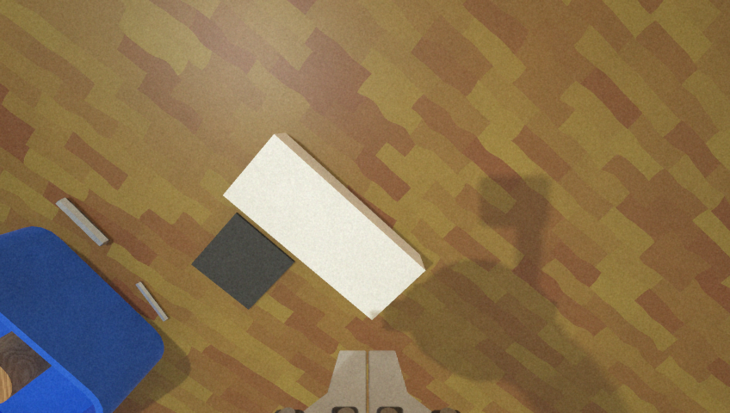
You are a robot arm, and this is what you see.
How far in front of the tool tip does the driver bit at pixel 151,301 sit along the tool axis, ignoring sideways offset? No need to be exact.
10 cm
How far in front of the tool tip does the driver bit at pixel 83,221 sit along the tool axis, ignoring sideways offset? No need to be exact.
10 cm
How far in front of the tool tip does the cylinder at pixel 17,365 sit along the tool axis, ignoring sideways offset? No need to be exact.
6 cm
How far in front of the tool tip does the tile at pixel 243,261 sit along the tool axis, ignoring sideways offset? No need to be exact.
10 cm
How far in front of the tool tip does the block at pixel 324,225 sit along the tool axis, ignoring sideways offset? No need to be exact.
7 cm
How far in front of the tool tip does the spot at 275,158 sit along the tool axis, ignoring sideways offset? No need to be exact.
7 cm
